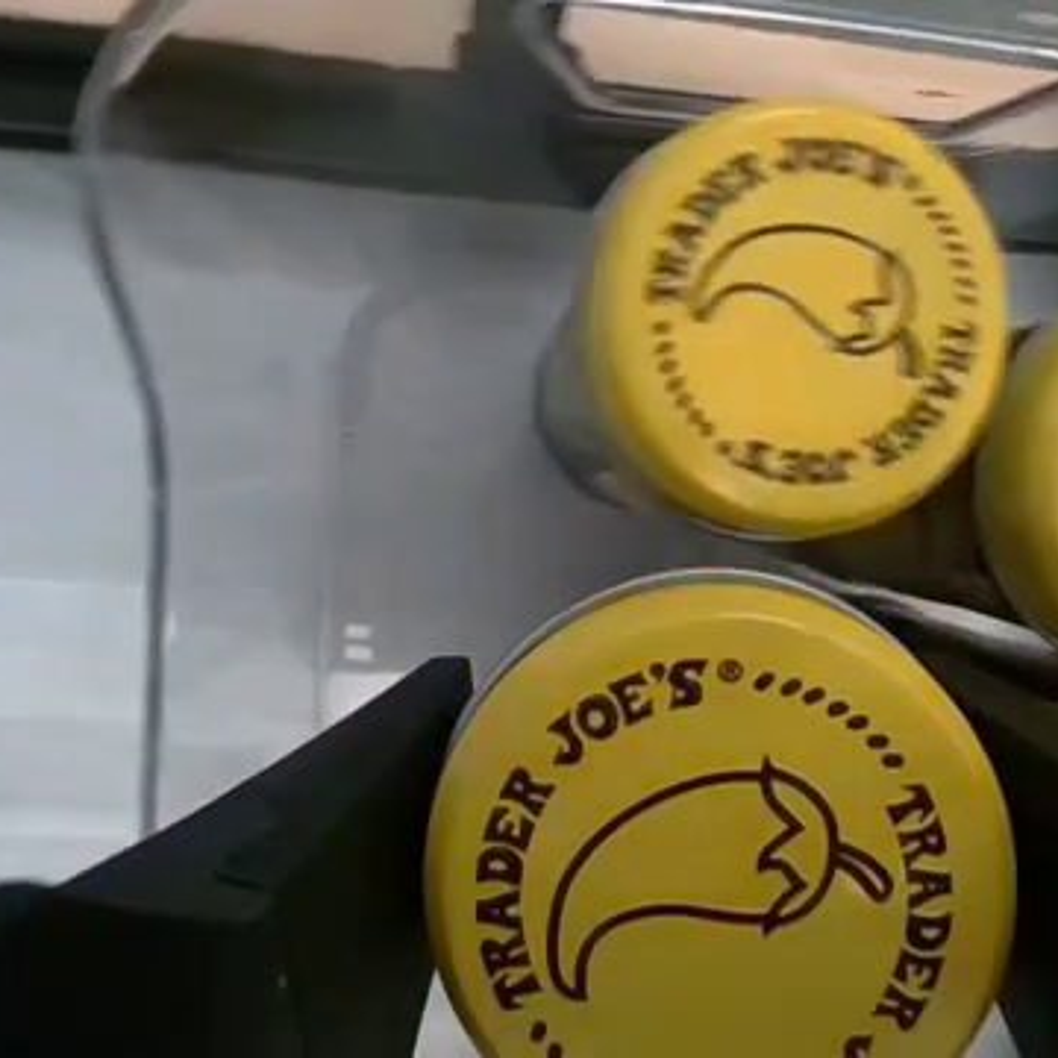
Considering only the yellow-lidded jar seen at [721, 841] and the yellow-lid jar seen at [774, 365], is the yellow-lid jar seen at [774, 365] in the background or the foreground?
the background

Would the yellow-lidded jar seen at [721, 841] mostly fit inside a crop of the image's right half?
yes

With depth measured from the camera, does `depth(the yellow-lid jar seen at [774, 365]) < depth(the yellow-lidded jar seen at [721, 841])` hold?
no

